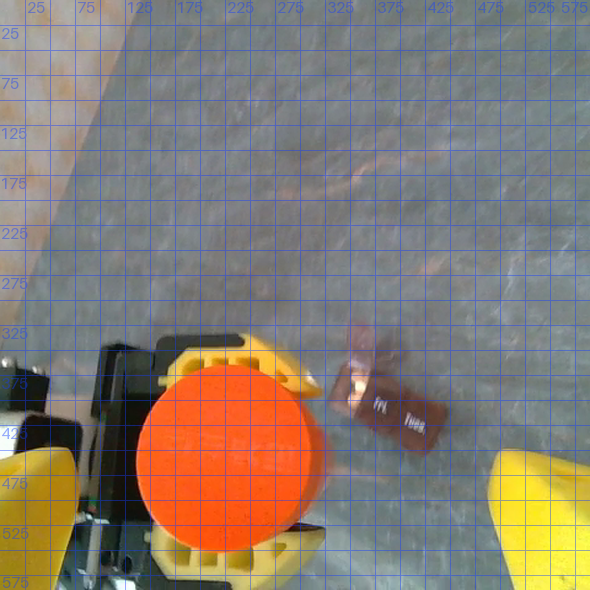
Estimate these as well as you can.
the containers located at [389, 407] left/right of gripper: Right
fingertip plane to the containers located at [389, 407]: 21.2 cm
